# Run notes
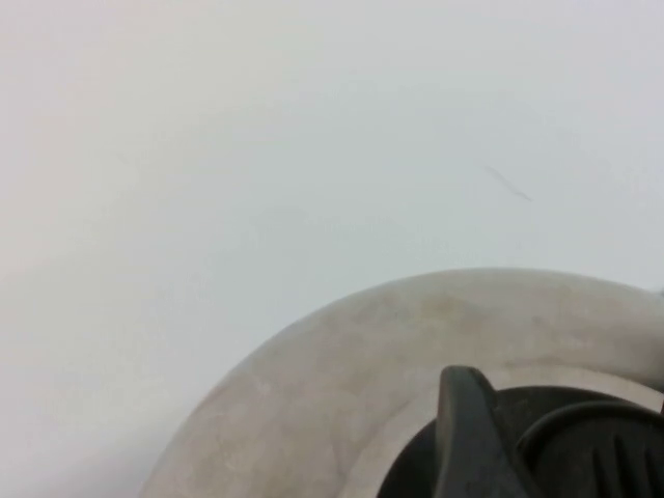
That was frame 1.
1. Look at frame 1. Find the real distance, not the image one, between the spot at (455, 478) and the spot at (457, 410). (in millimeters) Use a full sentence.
The estimated distance from the spot at (457, 410) to the spot at (455, 478) is 18 millimeters.
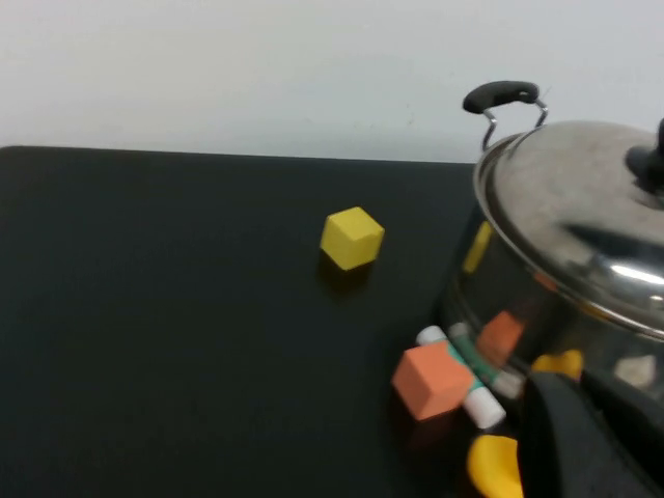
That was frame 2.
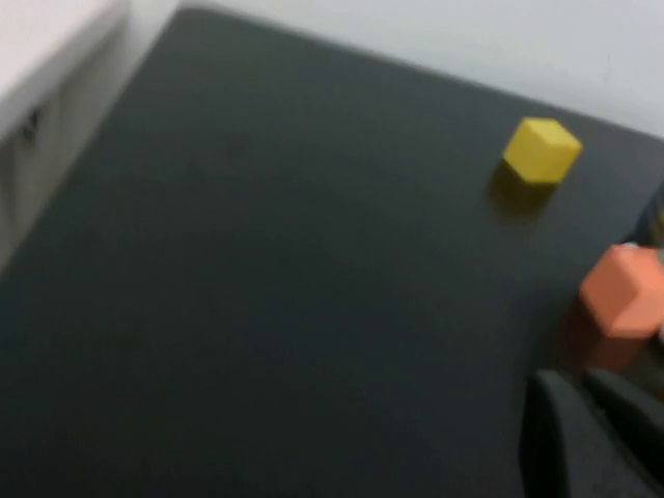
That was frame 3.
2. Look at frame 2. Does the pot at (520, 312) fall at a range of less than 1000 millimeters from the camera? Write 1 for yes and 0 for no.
1
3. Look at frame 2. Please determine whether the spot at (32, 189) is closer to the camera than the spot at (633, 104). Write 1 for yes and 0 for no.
1
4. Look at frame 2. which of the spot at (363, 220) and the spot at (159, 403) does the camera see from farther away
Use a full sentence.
Ranking the spot at (363, 220) and the spot at (159, 403) by depth, the farther comes out as the spot at (363, 220).
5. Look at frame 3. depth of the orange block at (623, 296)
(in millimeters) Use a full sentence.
Along the camera's viewing axis, the orange block at (623, 296) is 369 millimeters out.
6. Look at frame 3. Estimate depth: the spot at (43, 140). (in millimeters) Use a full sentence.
The z-distance from the camera to the spot at (43, 140) is 619 millimeters.
